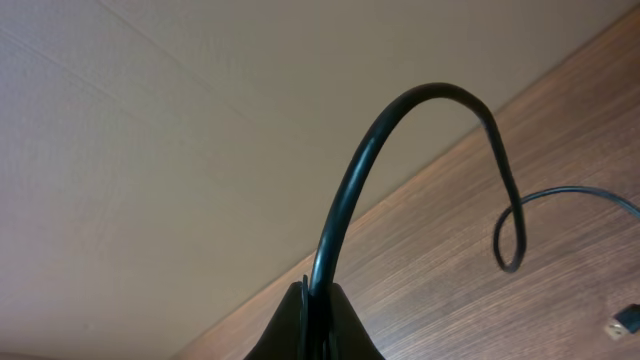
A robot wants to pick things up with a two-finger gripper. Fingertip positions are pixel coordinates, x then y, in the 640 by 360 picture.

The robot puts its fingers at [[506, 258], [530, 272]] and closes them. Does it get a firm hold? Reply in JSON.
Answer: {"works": true}

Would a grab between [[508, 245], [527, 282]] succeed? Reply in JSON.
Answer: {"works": false, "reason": "slips"}

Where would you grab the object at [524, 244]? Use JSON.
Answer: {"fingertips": [[494, 277], [540, 226]]}

